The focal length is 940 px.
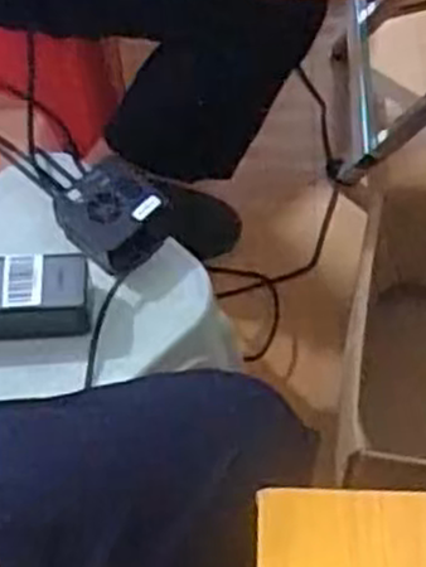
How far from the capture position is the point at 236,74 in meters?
0.993

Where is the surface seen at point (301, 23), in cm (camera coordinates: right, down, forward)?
(9.1, -26.8, 94.2)

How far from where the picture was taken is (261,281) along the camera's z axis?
1.152 metres

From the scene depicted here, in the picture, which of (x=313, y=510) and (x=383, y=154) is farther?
(x=383, y=154)

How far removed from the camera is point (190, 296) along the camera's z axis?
0.844 m

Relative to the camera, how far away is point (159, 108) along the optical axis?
1.029 m

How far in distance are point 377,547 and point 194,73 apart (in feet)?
2.114

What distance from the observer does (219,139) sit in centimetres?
104.9

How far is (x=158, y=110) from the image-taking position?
1031 millimetres

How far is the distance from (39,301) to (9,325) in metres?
0.054

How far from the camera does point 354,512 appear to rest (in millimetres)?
479

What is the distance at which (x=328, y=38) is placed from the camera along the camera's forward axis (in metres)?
1.359

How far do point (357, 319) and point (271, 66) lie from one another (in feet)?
0.936

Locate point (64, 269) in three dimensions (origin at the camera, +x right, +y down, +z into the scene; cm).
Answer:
(-12.3, -1.3, 78.9)

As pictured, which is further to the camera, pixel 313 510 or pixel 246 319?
pixel 246 319

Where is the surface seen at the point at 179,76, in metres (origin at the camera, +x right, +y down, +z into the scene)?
(-0.036, -0.224, 1.002)

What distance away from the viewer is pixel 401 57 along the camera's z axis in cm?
129.8

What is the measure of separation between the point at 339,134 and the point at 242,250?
22.0 centimetres

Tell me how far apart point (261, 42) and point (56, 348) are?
0.385m

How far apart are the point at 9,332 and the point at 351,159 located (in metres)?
0.557
